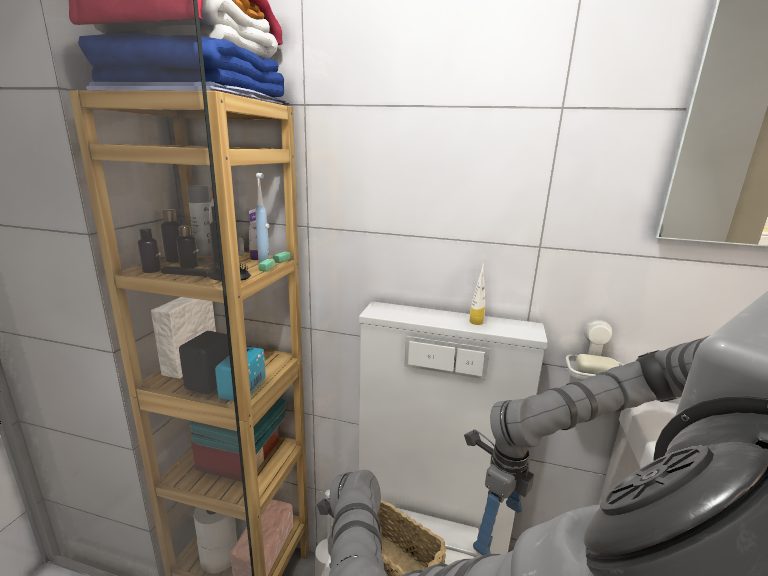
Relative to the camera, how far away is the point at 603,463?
1083mm

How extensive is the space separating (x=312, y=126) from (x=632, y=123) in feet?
2.325

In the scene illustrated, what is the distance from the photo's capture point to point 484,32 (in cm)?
85.1

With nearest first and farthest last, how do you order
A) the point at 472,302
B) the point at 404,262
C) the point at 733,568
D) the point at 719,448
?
the point at 733,568 < the point at 719,448 < the point at 472,302 < the point at 404,262

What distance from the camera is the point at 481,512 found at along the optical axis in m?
1.104

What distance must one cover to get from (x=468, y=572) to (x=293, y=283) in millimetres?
905

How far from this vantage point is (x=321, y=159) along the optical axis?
1.026 metres

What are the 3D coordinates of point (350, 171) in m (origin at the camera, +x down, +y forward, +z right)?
(-0.290, 1.016, -0.084)

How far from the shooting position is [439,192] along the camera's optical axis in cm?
97.6

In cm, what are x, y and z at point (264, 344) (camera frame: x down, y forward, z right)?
(17.4, 125.3, -36.8)

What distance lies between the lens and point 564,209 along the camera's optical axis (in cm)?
91.6

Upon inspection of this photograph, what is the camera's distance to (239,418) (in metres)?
0.958

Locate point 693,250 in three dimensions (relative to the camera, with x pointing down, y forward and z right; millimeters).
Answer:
(-81, 875, 665)

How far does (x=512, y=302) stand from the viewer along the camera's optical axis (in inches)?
39.86

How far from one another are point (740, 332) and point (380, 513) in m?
0.951

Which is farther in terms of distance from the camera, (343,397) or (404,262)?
(343,397)

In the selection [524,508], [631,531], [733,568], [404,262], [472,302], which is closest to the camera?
[733,568]

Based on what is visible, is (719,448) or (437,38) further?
(437,38)

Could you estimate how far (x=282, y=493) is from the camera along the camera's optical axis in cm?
143.6

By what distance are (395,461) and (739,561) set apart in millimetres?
1043

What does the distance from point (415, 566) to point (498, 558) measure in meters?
0.817

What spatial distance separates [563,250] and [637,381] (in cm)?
31.8
